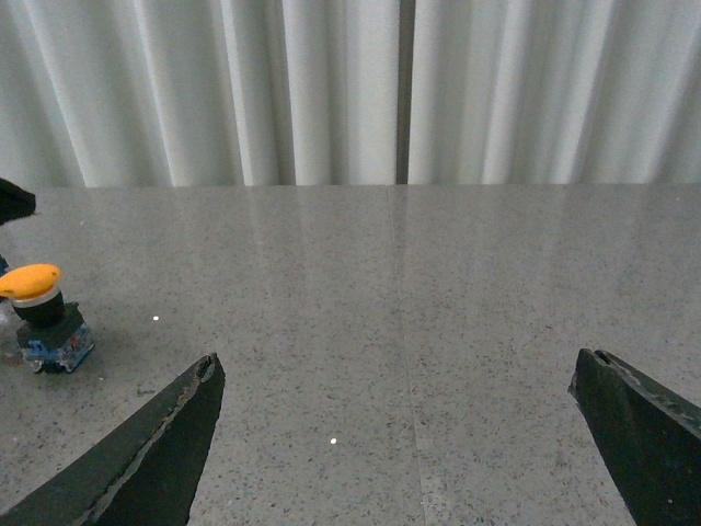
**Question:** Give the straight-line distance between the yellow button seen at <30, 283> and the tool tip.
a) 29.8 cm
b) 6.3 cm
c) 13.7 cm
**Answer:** a

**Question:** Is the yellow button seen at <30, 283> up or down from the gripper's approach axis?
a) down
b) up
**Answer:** a

